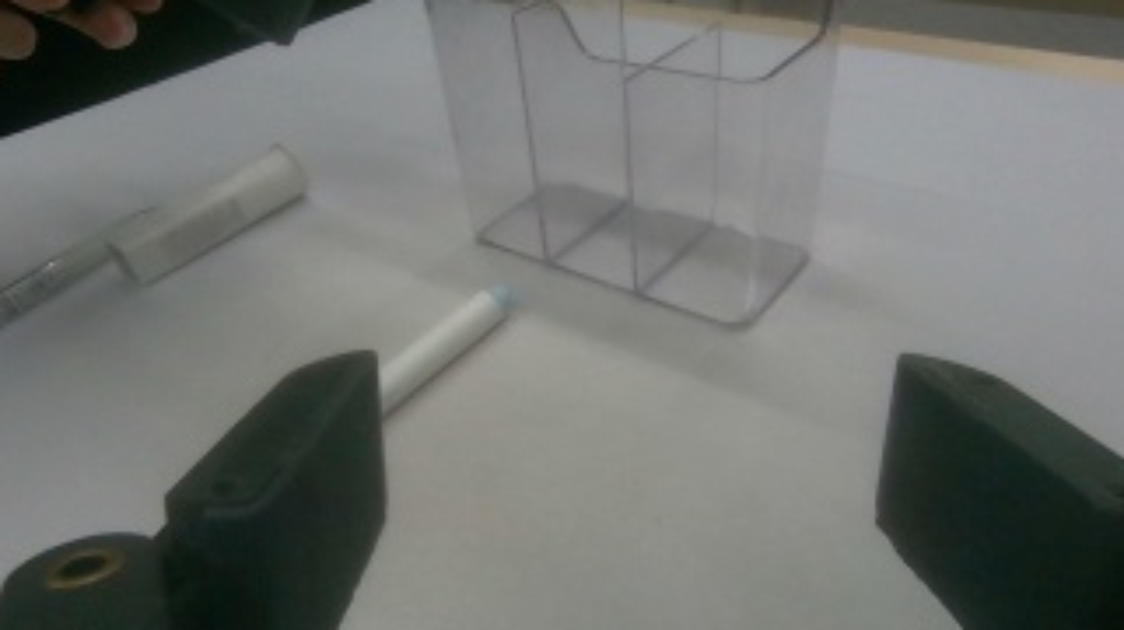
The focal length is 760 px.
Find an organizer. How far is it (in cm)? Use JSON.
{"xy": [639, 64], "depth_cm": 22.2}
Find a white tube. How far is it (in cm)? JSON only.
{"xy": [418, 365], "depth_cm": 25.0}
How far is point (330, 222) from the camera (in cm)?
34.8
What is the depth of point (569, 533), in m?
0.203
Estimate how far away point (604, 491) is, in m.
0.213
